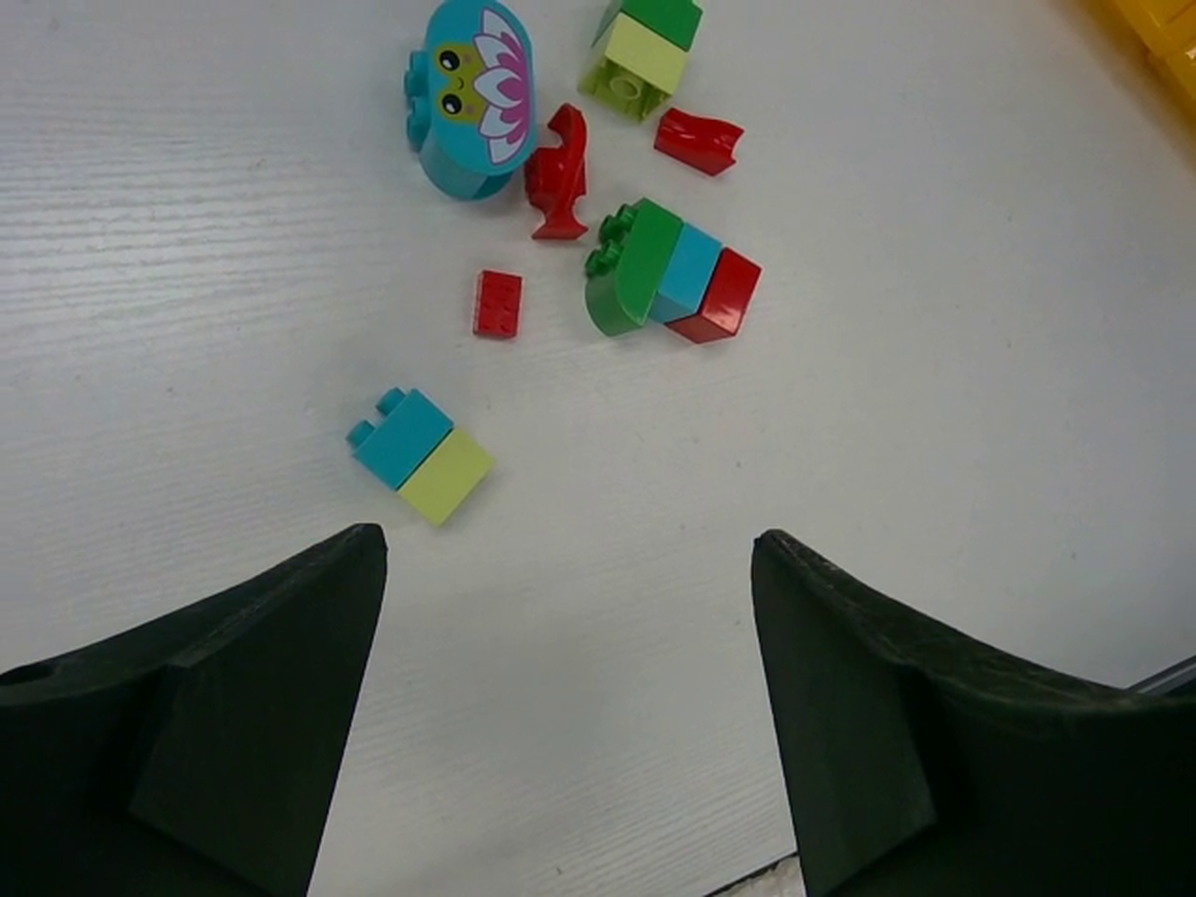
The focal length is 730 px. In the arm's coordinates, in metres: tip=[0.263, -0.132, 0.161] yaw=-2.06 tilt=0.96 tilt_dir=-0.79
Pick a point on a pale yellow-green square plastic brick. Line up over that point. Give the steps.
Pale yellow-green square plastic brick: at (455, 468)
Where the gripper would land: (448, 512)
Offset right in the image ≈ 0.002 m
Offset up in the image ≈ 0.016 m
Image right, in the arm's axes = (cos(yaw), sin(yaw)) = (cos(-2.06), sin(-2.06)) = (-0.470, -0.883)
Image up, in the arm's axes = (-sin(yaw), cos(yaw)) = (0.883, -0.470)
Move = offset right * image right + offset up * image up = 0.002 * (-0.470, -0.883) + 0.016 * (0.883, -0.470) = (0.013, -0.009) m
New position = tip + move = (0.263, -0.132) + (0.013, -0.009) = (0.276, -0.141) m
Distance to move = sqrt(0.013^2 + (-0.009)^2) = 0.016 m
Lined up before moving (within 0.02 m)? 0.016 < 0.02, so yes
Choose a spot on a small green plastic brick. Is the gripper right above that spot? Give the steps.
Small green plastic brick: at (625, 270)
Where the gripper would land: (448, 512)
Offset right in the image ≈ 0.065 m
Offset up in the image ≈ 0.091 m
Image right, in the arm's axes = (cos(yaw), sin(yaw)) = (cos(-2.06), sin(-2.06)) = (-0.470, -0.883)
Image up, in the arm's axes = (-sin(yaw), cos(yaw)) = (0.883, -0.470)
Move = offset right * image right + offset up * image up = 0.065 * (-0.470, -0.883) + 0.091 * (0.883, -0.470) = (0.050, -0.100) m
New position = tip + move = (0.263, -0.132) + (0.050, -0.100) = (0.313, -0.232) m
Distance to move = sqrt(0.050^2 + (-0.100)^2) = 0.112 m
Lined up (within 0.02 m)? 0.112 >= 0.02, so no
